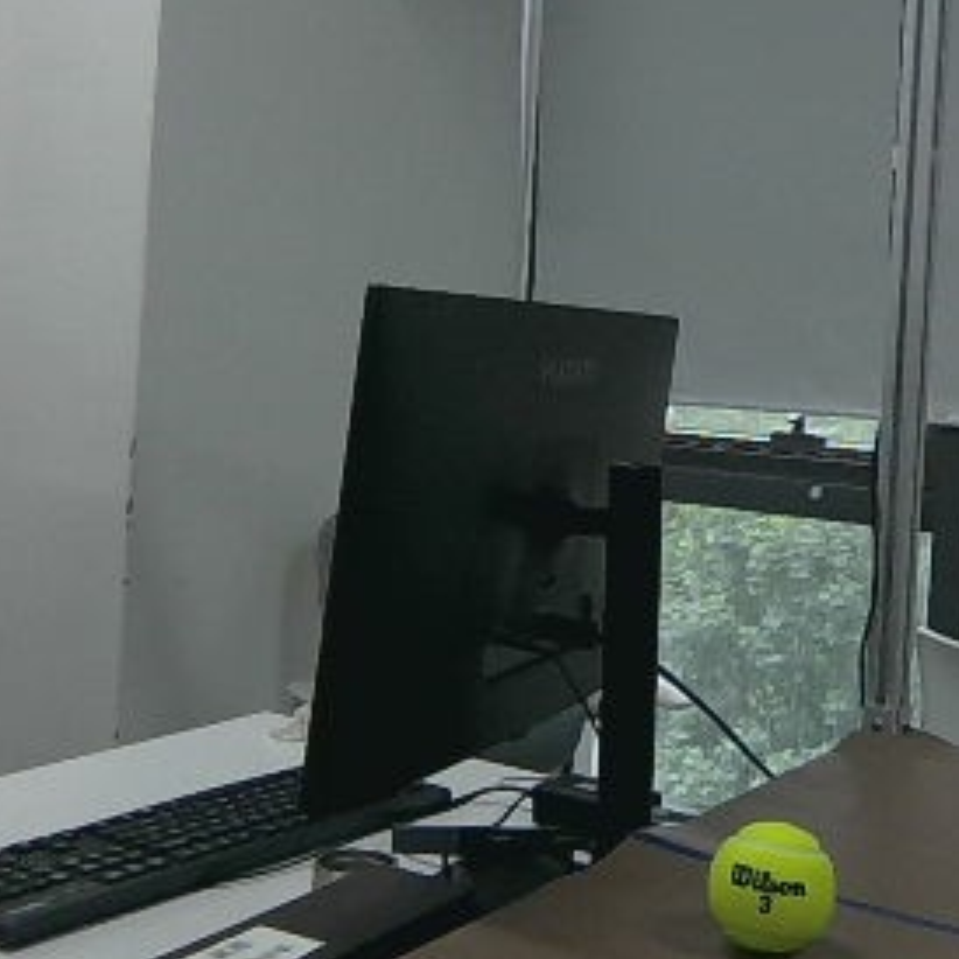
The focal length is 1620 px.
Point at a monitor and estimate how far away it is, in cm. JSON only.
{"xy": [495, 572], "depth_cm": 111.0}
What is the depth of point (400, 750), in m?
1.024
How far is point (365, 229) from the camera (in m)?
2.642
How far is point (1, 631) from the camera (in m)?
2.349
